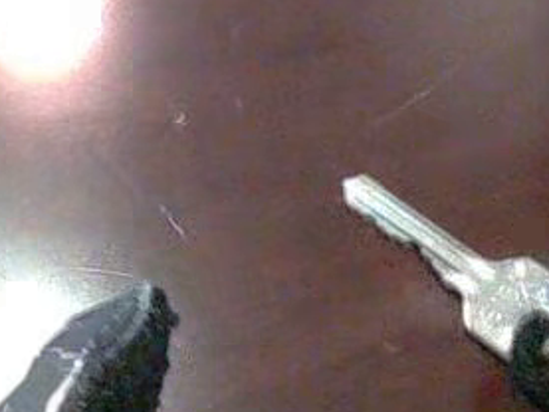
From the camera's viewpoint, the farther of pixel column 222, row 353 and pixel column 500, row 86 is pixel column 500, row 86.
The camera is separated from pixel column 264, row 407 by 0.129 meters.
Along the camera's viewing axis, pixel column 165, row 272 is 0.144 meters out.
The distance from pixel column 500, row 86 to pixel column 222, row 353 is 0.099 meters.
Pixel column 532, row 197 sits 0.168 meters from the camera.
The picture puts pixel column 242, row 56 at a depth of 0.187 meters.
